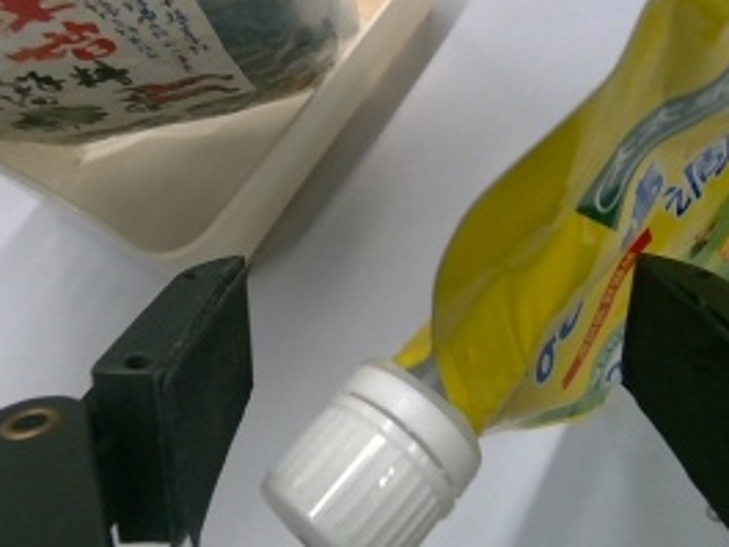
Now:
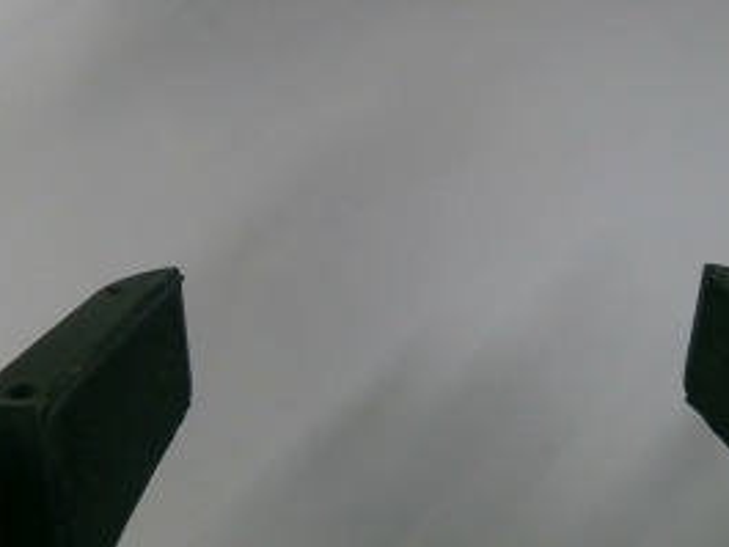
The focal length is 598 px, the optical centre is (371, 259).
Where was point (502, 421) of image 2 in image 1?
out of view
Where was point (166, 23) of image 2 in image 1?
hidden
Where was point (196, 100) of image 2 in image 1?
hidden
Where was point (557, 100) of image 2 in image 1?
hidden
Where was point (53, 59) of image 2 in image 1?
hidden
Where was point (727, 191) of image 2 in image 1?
[587, 436]
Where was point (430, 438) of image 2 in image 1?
out of view
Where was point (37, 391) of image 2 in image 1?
on the gripper
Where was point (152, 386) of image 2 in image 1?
on the gripper
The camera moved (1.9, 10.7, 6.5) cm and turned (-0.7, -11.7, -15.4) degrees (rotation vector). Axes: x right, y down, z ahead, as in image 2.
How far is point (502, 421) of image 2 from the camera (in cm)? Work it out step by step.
In image 1: out of view, so can't triangulate
Depth by eye ≈ 12.9 cm
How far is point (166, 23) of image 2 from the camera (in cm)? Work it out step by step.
In image 1: hidden, so can't triangulate
Depth by eye ≈ 22.0 cm
